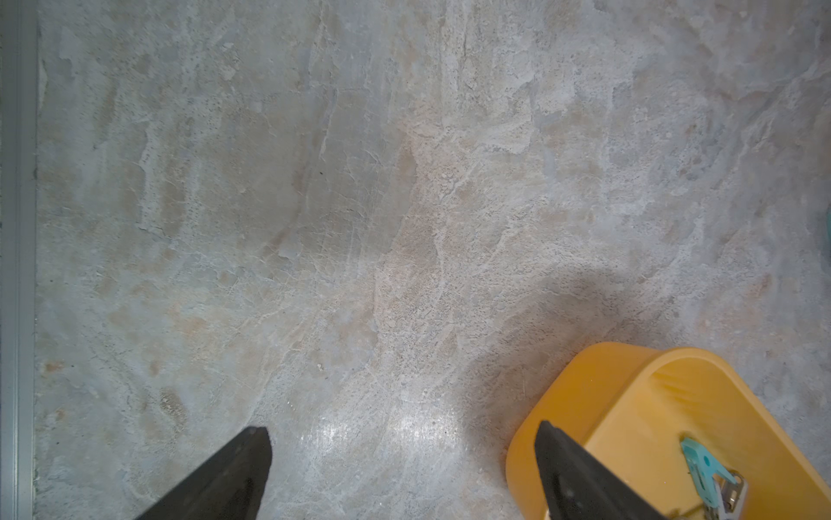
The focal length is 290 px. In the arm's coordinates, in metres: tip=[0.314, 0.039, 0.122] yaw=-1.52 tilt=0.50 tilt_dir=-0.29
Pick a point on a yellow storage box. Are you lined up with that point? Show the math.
Yellow storage box: at (627, 383)
Spot straight below the gripper: (377, 347)
Error right in the picture ≈ 0.135 m
Error up in the picture ≈ -0.009 m
Picture right, in the arm's axes = (cos(yaw), sin(yaw)) = (cos(-1.52), sin(-1.52)) = (0.051, -0.999)
Picture up, in the arm's axes = (-sin(yaw), cos(yaw)) = (0.999, 0.051)
Move = error right × picture right + error up × picture up = 0.135 × (0.051, -0.999) + (-0.009) × (0.999, 0.051) = (-0.002, -0.135) m
Target = tip + move = (0.314, 0.039) + (-0.002, -0.135) = (0.312, -0.096) m
Distance to move = √((-0.002)² + (-0.135)²) = 0.135 m
Lined up (within 0.02 m)? 0.135 ≥ 0.02, so no
